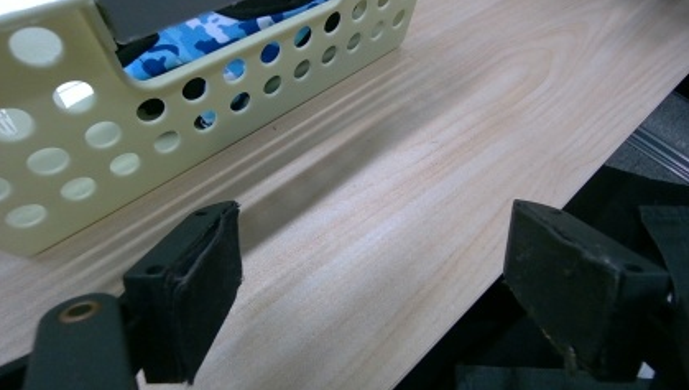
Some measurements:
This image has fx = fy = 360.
how about pixel column 155, row 211, is it farther than 30 cm from the camera
(Y/N) -> N.
At what distance from the camera does pixel column 214, row 234 appear in cm? -> 7.7 cm.
I need to know which is nearer the camera, pixel column 369, row 69 or pixel column 150, row 209. -> Pixel column 150, row 209.
Is pixel column 69, row 222 less than 20 cm out from the lens? (Y/N) -> Y.
Estimate the distance between the camera and pixel column 275, row 356. Measure in cm. -> 11.1 cm.
Pixel column 681, row 160 is how far from the camera in cm? -> 108.4 cm.
